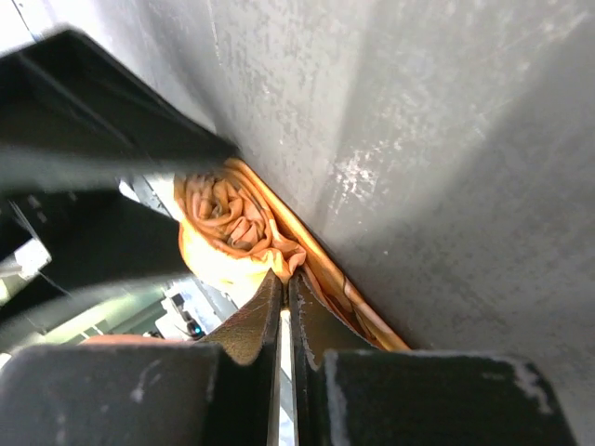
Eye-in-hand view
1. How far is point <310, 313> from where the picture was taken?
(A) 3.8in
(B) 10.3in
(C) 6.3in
(A) 3.8in
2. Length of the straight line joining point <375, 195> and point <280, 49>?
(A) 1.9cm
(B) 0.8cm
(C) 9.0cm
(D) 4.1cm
(D) 4.1cm
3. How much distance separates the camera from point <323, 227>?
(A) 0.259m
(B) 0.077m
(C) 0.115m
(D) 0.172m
(C) 0.115m
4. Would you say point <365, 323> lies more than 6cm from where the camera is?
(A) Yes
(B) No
(A) Yes
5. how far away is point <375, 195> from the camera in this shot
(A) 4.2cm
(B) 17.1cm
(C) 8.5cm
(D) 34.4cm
(C) 8.5cm
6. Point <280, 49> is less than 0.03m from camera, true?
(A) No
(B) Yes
(A) No
